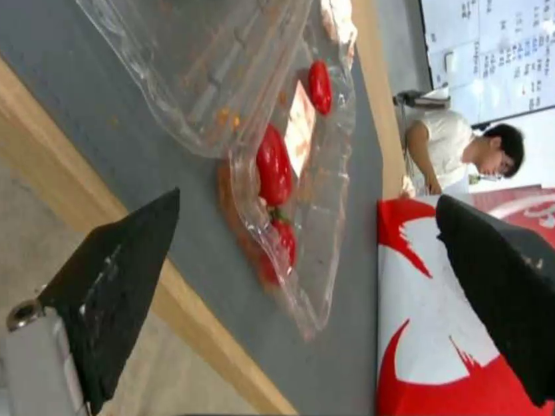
[request] Pick the nearer of the spot at pixel (162, 186) and the spot at pixel (384, 175).
[reply] The spot at pixel (162, 186).
[request] What's the depth to the spot at pixel (360, 22)? Round it. Spell it out.
[reply] Fifty centimetres.
[request] From where the camera stands, is the spot at pixel (189, 179) or the spot at pixel (505, 136) closer?
[reply] The spot at pixel (189, 179).
[request] Find the depth of the spot at pixel (66, 93). Round it. Spell it out.
[reply] Ten centimetres.
[request] What's the camera depth reading for the spot at pixel (268, 312)? Round it. Spell it out.
[reply] Nineteen centimetres.
